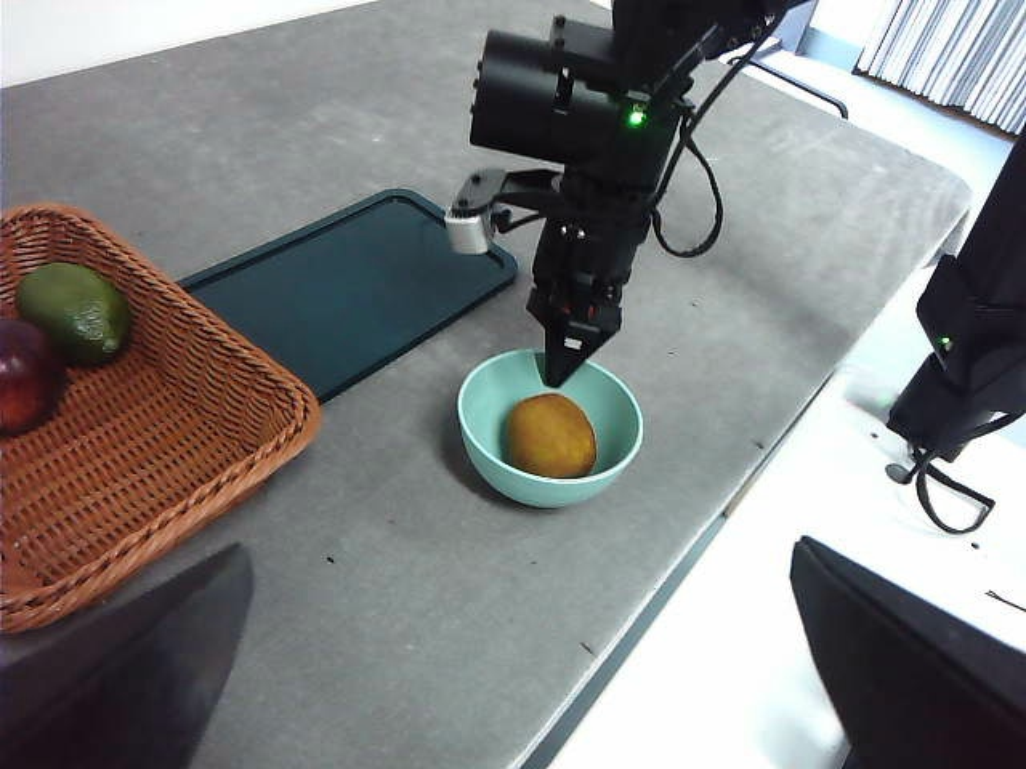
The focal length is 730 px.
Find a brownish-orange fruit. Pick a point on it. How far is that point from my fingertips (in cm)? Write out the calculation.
Where the fingertips would meet: pixel (530, 559), depth ≈ 12.3 cm
Brownish-orange fruit: pixel (549, 433), depth ≈ 46.4 cm
Ahead = object depth - fingertip depth = 46.4 - 12.3 = 34.1 cm
Right of the fingertips ≈ 1.4 cm
Down from the fingertips ≈ 0.1 cm
Total distance = √(ahead² + right² + down²) = √(34.1² + 1.4² + 0.1²) = 34.1 cm
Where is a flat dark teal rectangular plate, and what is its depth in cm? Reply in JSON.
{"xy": [351, 279], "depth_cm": 60.0}
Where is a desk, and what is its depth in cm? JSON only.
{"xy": [401, 643], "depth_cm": 40.3}
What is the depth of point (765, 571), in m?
0.474
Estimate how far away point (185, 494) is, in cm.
43.6
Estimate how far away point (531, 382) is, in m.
0.510
